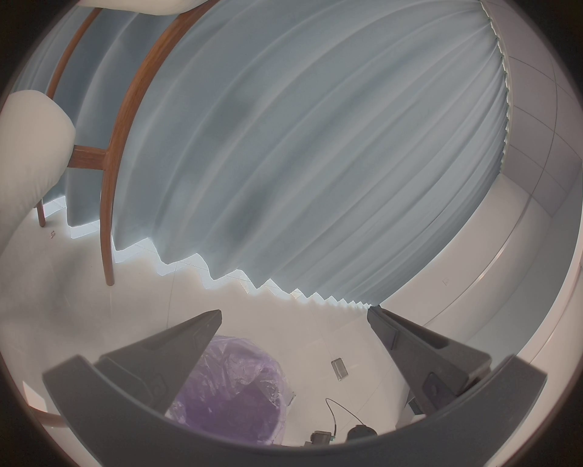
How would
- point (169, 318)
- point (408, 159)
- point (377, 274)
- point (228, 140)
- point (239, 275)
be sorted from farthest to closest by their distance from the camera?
point (377, 274), point (239, 275), point (408, 159), point (169, 318), point (228, 140)

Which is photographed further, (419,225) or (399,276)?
(399,276)

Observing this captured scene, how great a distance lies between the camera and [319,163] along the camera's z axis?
0.390 metres

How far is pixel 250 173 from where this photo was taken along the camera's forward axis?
442mm

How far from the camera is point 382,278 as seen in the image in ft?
3.643

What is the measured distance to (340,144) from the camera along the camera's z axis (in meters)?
0.379

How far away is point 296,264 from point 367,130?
633 millimetres

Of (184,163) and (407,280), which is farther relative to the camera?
(407,280)

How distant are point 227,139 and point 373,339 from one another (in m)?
1.679

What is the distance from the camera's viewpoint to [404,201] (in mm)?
645

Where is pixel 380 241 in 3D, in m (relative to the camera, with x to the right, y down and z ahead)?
(0.492, 0.045, 0.797)

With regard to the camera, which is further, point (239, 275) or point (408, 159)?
point (239, 275)

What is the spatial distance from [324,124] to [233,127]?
0.806 ft

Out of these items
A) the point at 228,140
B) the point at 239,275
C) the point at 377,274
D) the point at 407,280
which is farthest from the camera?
the point at 407,280

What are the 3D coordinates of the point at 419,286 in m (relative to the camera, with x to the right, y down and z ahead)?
(1.502, 0.619, 1.468)

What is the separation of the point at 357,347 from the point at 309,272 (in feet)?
2.405

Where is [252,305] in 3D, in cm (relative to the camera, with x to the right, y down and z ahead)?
(-17.5, 32.2, 66.2)

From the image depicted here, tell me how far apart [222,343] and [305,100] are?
606 millimetres

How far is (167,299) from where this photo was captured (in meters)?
0.408

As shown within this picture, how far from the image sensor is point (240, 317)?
0.570 meters

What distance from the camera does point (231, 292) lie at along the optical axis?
0.636m

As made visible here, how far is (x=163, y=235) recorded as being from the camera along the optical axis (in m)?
0.408

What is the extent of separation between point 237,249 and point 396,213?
739mm
